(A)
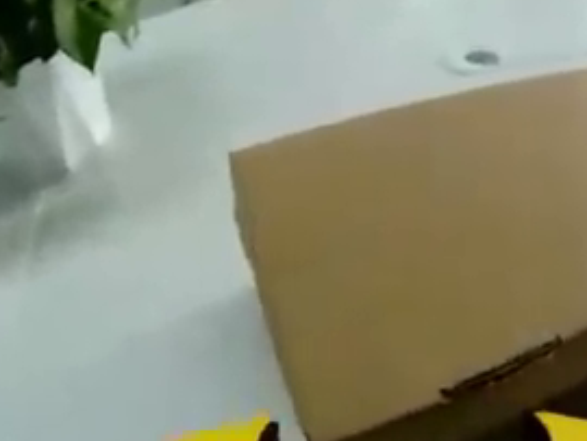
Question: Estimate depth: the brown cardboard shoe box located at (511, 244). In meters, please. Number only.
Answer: 0.148

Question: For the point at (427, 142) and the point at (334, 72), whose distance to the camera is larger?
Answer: point at (334, 72)

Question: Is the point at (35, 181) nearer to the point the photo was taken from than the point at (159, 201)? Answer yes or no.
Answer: No

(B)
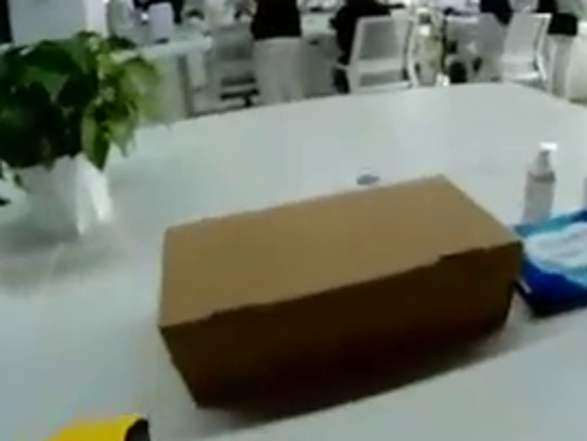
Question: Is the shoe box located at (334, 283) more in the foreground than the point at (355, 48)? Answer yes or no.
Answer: Yes

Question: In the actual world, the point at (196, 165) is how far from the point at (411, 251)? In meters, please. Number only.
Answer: 0.591

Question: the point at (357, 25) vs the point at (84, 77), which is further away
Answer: point at (357, 25)

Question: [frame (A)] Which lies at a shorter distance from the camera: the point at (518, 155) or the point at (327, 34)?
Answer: point at (518, 155)

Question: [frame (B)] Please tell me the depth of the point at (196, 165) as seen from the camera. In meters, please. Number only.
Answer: 0.861

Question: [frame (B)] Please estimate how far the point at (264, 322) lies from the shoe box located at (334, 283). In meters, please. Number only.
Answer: 0.059

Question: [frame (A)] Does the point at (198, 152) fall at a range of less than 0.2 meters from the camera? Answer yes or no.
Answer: No

